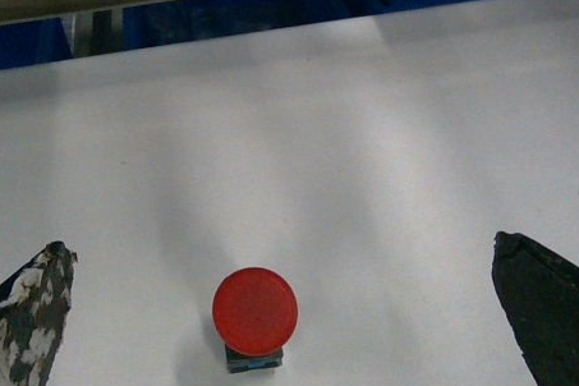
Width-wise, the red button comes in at four centimetres.
